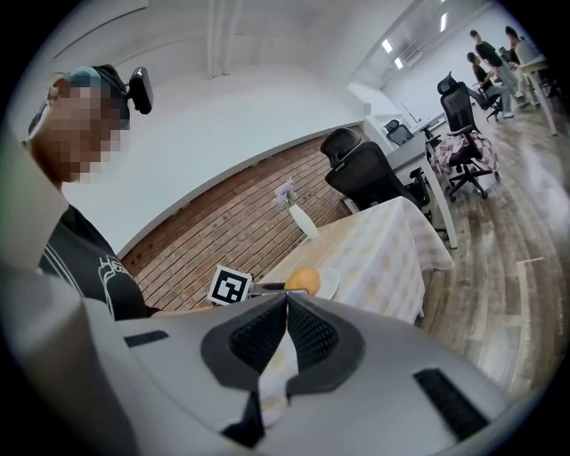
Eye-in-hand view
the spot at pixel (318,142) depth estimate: 53.7 in
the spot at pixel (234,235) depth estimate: 34.7 in
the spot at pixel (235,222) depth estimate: 35.5 in
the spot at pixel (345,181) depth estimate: 36.6 in
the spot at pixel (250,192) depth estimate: 38.6 in
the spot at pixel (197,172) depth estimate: 29.7 in
